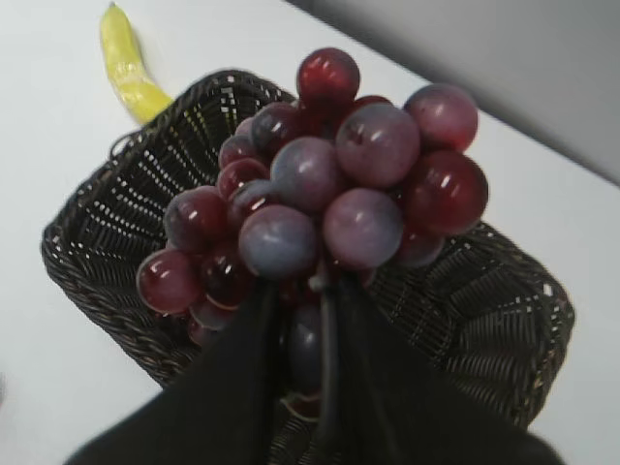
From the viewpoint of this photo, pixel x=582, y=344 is 35 centimeters away.
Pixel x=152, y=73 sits 48 centimeters from the camera.
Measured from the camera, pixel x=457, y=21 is 48 centimeters away.
